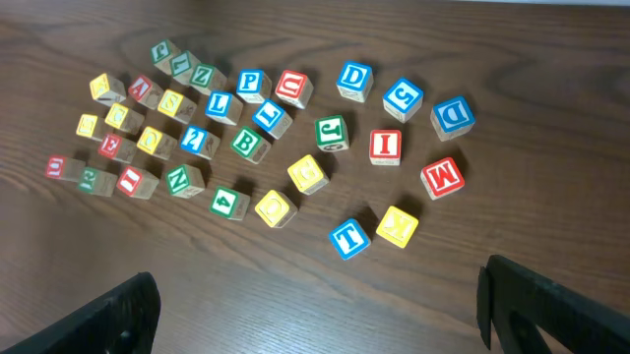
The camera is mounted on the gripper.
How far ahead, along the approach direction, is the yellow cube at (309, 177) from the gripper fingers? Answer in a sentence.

In the pointing direction, the distance still to close between the jaws and the yellow cube at (309, 177) is 231 millimeters.

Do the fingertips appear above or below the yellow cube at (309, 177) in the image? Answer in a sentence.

In the image, the fingertips are below the yellow cube at (309, 177).

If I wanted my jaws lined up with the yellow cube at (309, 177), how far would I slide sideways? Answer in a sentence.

Lining my fingers up with the yellow cube at (309, 177) takes a sideways move of 4 millimeters to the left.

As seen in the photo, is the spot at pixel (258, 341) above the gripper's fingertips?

No.

